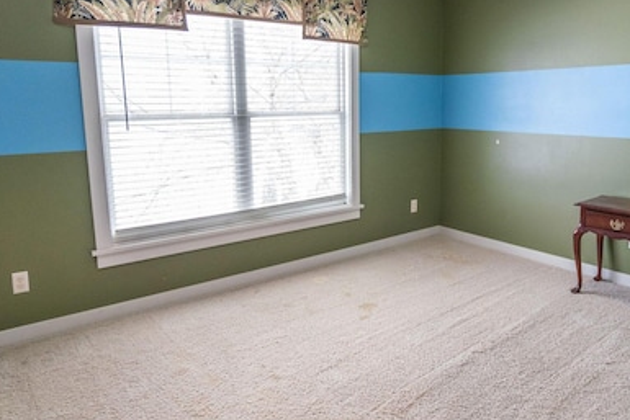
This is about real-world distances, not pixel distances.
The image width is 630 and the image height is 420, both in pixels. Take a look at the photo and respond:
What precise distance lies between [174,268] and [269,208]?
2.69 ft

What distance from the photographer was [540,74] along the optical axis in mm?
3578

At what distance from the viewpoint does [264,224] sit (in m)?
3.61

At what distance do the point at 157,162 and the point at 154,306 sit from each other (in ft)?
3.15

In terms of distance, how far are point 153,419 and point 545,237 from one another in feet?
10.3

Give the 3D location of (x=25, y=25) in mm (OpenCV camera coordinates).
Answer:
(-1567, -1020, 2628)

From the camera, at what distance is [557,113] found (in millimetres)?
3534

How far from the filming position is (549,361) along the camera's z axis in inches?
95.8

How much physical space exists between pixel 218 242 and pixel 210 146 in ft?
2.26

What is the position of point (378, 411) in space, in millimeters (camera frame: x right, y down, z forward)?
(296, 889, 2147)

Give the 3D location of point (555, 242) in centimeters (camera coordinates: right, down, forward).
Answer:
(199, 26, 372)

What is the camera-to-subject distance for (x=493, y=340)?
8.77ft

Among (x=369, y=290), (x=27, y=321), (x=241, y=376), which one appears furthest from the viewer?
(x=369, y=290)

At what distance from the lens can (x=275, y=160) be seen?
3669mm

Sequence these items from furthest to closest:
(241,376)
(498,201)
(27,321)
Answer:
(498,201), (27,321), (241,376)

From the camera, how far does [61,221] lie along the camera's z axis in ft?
9.55

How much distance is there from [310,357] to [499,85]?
281cm

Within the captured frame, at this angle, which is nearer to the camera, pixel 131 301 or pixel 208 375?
pixel 208 375

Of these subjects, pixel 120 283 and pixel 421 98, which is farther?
pixel 421 98

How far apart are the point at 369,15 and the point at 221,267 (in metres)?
2.38

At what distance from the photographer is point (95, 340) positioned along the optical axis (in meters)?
2.90

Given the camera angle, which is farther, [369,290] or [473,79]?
[473,79]

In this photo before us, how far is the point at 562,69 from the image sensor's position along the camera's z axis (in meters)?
3.43
